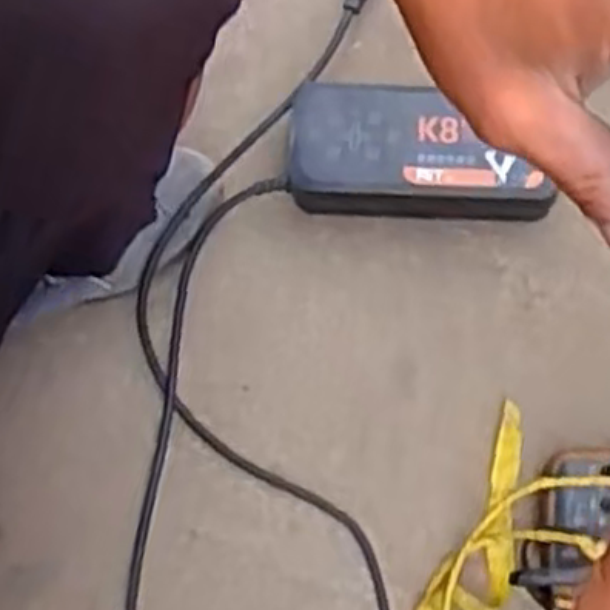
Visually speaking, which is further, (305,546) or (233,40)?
(233,40)

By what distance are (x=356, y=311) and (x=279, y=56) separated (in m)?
0.192

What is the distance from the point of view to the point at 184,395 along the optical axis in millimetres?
689

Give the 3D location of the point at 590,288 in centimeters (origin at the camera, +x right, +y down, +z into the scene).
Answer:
(18.9, -1.0, 68.0)

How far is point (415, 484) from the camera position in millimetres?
667

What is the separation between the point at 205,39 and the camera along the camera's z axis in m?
0.343

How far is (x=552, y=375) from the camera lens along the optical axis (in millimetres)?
672

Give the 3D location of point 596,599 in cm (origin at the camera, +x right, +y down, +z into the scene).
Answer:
(6.8, 6.8, 24.8)

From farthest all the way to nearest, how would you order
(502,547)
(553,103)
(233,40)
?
(233,40) > (502,547) > (553,103)

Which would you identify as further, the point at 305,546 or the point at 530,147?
the point at 305,546

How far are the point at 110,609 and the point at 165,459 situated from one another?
3.59 inches

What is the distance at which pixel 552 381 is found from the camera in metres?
0.671

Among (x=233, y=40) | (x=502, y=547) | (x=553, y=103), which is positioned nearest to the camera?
(x=553, y=103)

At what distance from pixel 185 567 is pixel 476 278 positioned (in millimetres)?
256

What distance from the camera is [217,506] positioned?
67.8 centimetres

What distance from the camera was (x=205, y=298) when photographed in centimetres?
69.6

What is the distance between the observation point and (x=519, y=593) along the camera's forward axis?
643 millimetres

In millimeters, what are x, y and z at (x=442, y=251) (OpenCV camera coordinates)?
(92, -36, 694)

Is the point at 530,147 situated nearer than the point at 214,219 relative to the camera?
Yes

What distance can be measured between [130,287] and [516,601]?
307mm

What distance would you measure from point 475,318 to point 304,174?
0.483 ft

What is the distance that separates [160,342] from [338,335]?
4.49 inches

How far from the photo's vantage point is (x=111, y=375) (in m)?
0.693
